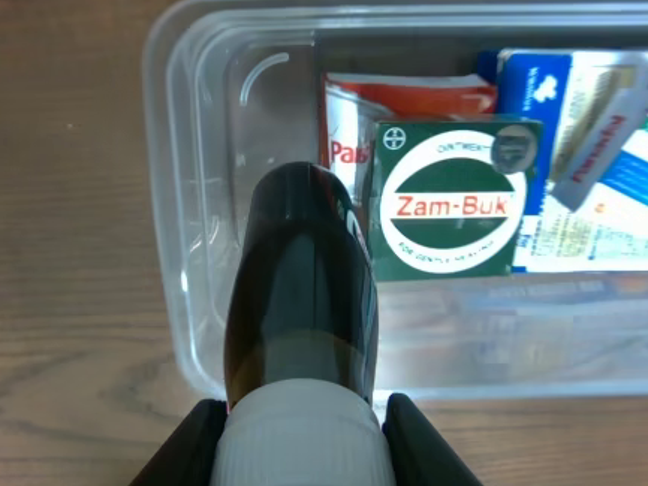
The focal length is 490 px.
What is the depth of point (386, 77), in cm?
20.9
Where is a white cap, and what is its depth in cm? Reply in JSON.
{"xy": [301, 467], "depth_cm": 7.0}
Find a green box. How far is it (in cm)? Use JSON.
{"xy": [454, 168], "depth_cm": 17.8}
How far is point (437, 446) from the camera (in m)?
0.071
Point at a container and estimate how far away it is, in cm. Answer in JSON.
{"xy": [543, 334], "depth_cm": 28.1}
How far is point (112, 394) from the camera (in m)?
0.295
